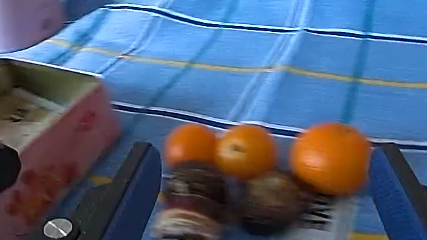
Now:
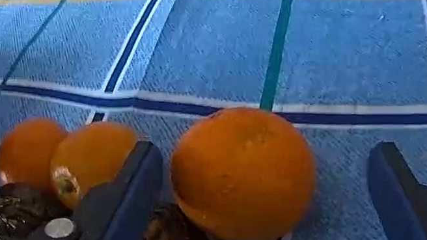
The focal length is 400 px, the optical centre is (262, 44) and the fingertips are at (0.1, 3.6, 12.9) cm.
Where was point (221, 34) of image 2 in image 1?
[310, 97]
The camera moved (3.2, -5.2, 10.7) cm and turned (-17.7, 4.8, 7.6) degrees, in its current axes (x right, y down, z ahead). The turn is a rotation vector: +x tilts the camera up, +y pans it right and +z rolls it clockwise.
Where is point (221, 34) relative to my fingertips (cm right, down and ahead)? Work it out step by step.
In image 1: (310, 97)
Lens distortion: small
With the camera's turn undone = (310, 97) rotated by (17.7, -4.8, -7.6) degrees = (275, -32)
Disparity in y = -32 − 34 = -66 px
Pixels from centre = -32 − 44 = -76 px
Depth = (focal length × move down − pixels from centre × move ahead) ÷ disparity = (400 × (-5.2) − (-76) × 10.7) ÷ (-66) = (-2080 − (-813.2)) ÷ (-66) = -1266.8 ÷ (-66) = 19.2 cm
Right of the camera = (x − centre x) × depth ÷ focal length = (221 − 262) × 19.2 ÷ 400 = -2.0 cm
Down from the camera = (y − centre y) × depth ÷ focal length = (34 − 44) × 19.2 ÷ 400 = -0.5 cm
Offset = (right, down, depth) − fingertips = (-2.0, -0.5, 19.2) − (0.1, 3.6, 12.9) = (-2.1, -4.1, 6.3) cm
Is that point where the fingertips would close? no
